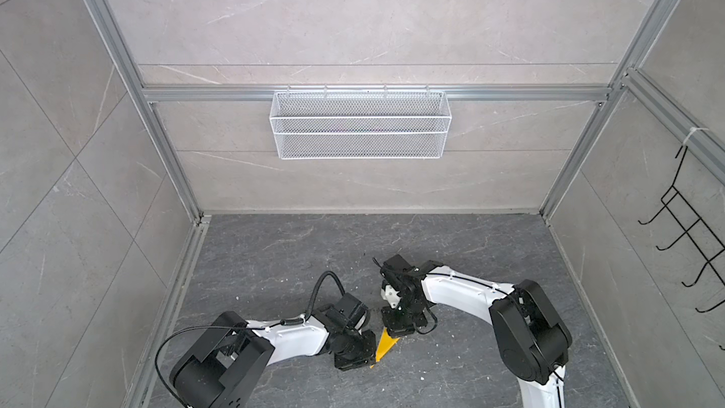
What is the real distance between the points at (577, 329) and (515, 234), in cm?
34.3
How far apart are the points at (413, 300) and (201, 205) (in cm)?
84.7
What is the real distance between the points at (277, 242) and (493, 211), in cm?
73.7
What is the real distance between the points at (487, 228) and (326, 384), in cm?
70.6
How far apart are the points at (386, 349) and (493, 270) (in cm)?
41.2
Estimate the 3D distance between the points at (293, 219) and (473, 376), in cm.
71.6
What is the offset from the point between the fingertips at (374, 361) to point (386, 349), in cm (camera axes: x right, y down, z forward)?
3.2, -2.4, 2.1
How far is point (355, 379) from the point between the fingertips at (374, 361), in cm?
6.4
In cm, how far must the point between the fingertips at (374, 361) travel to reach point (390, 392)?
8.1
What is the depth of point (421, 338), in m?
0.950
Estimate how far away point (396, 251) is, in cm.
113.4
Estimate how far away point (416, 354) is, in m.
0.921
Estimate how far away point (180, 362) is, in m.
0.494
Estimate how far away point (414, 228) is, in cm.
120.0
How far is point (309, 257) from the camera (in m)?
1.117
